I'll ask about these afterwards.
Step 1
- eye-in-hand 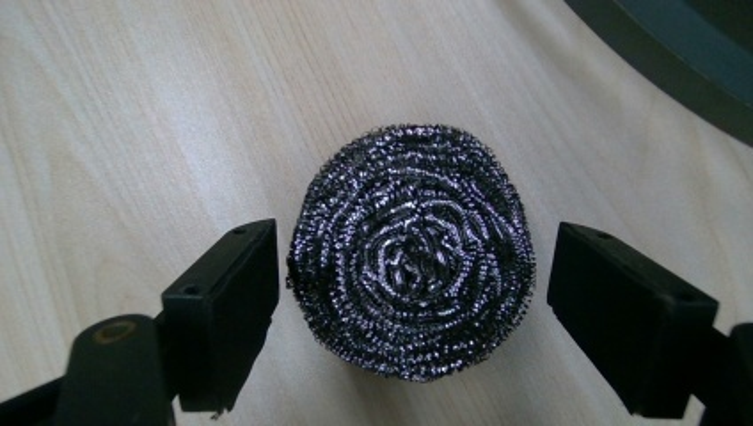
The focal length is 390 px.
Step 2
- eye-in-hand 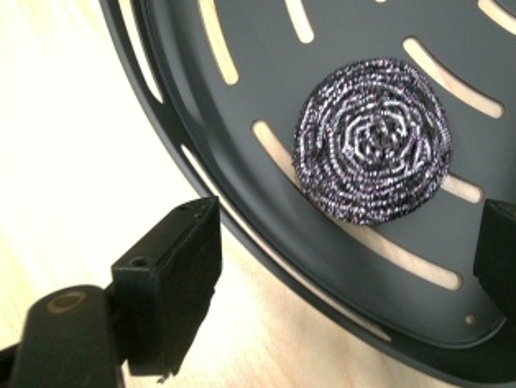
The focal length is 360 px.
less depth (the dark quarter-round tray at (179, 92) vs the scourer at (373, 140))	scourer
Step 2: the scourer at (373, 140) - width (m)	0.058
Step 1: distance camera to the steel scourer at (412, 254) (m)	0.087
